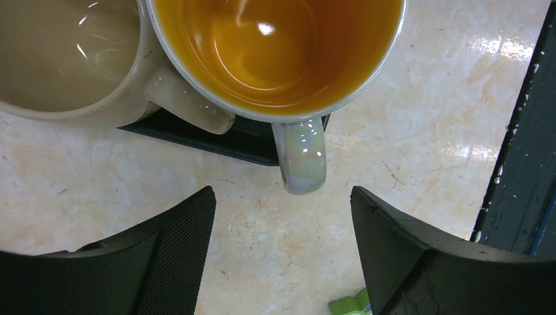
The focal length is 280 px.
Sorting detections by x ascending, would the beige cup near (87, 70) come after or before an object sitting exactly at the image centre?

Before.

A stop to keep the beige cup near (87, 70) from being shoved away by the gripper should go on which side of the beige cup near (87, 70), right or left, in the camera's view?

Left.

